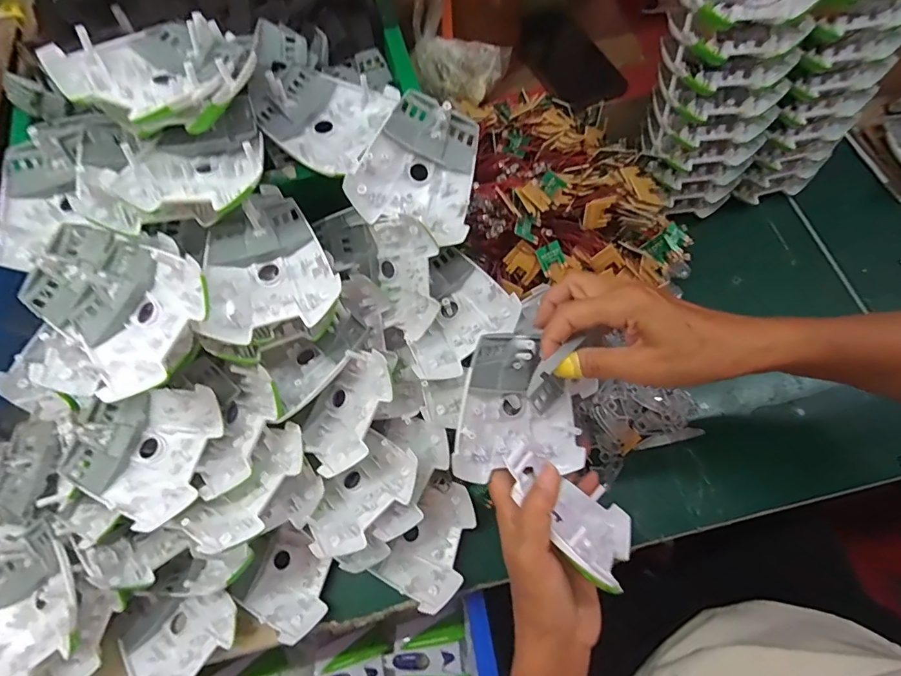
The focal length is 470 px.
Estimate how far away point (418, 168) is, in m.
0.37
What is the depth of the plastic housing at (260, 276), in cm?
35.2
